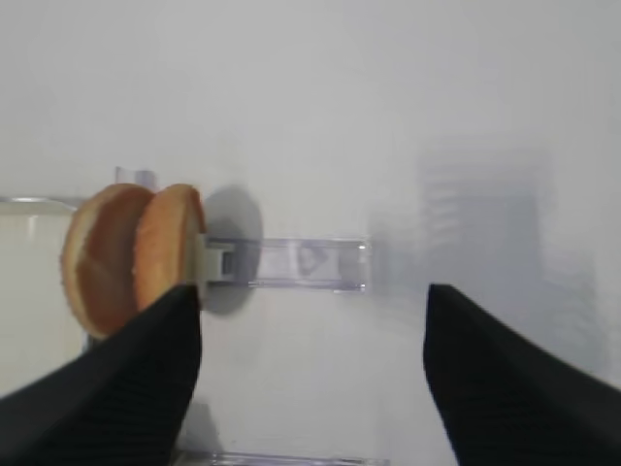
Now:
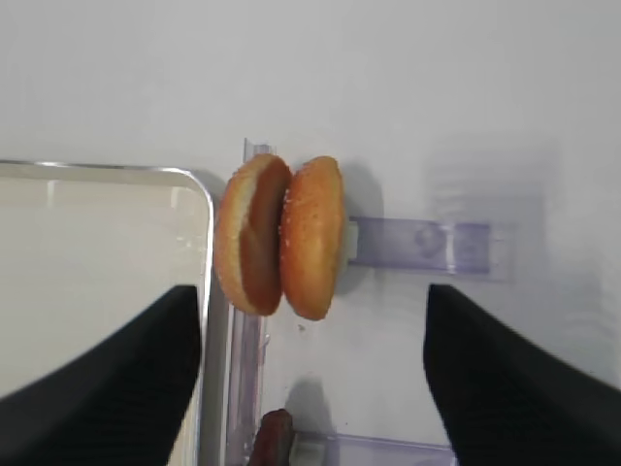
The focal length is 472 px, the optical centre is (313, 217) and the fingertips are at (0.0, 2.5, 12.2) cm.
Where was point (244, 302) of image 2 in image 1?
[93, 331]
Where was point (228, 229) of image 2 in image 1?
[68, 261]
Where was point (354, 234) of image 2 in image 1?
[216, 257]
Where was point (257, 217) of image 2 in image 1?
[102, 248]
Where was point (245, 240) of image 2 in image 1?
[85, 271]
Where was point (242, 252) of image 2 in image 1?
[81, 283]
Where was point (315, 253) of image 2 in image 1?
[155, 280]
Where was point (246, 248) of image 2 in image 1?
[89, 278]
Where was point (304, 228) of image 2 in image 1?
[143, 256]
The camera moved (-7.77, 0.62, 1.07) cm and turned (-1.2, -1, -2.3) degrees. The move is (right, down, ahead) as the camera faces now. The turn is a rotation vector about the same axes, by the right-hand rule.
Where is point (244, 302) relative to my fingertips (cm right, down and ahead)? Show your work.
Match in image 1: (93, 331)
Lens distortion: small
Corrected for the turn = (93, 331) rotated by (1.2, 1, 2.3) degrees = (100, 311)
Parallax in x = 100 - 244 = -144 px
Pixels from centre = 100 - 313 = -213 px
Depth = (focal length × move right - pixels from centre × move ahead) / parallax = (472 × (-7.77) - (-213) × 1.07) / (-144) = (-3667.44 - (-227.91)) / (-144) = -3439.53 / (-144) = 23.9 cm
Right of the camera = (x - centre x) × depth / focal length = (244 - 313) × 23.9 / 472 = -3.5 cm
Down from the camera = (y - centre y) × depth / focal length = (302 - 217) × 23.9 / 472 = 4.3 cm
Offset = (right, down, depth) - fingertips = (-3.5, 4.3, 23.9) - (0.0, 2.5, 12.2) = (-3.5, 1.8, 11.7) cm
Between the fingers? no
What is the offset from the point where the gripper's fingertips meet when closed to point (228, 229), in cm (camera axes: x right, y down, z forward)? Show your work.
Match in image 1: (68, 261)
Lens distortion: small
Corrected for the turn = (68, 261) rotated by (1.2, 1, 2.3) degrees = (77, 241)
Parallax in x = 77 - 228 = -151 px
Pixels from centre = 77 - 313 = -236 px
Depth = (focal length × move right - pixels from centre × move ahead) / parallax = (472 × (-7.77) - (-236) × 1.07) / (-151) = (-3667.44 - (-252.52)) / (-151) = -3414.92 / (-151) = 22.6 cm
Right of the camera = (x - centre x) × depth / focal length = (228 - 313) × 22.6 / 472 = -4.1 cm
Down from the camera = (y - centre y) × depth / focal length = (229 - 217) × 22.6 / 472 = 0.6 cm
Offset = (right, down, depth) - fingertips = (-4.1, 0.6, 22.6) - (0.0, 2.5, 12.2) = (-4.1, -1.9, 10.4) cm
Between the fingers? no
